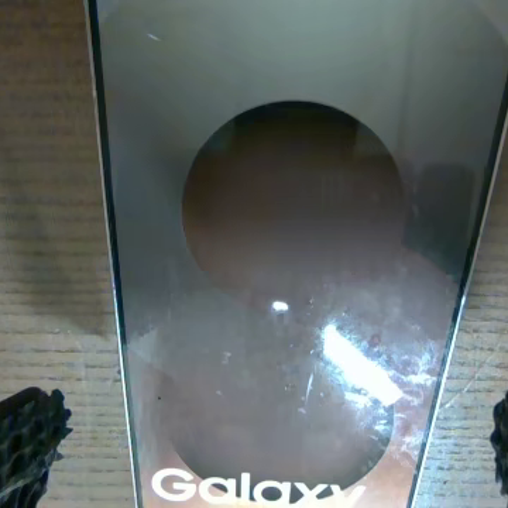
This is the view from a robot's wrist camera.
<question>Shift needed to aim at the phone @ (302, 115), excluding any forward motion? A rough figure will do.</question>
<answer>1 centimeter right and 6 centimeters up</answer>
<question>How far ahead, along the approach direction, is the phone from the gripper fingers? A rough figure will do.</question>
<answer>2 centimeters</answer>
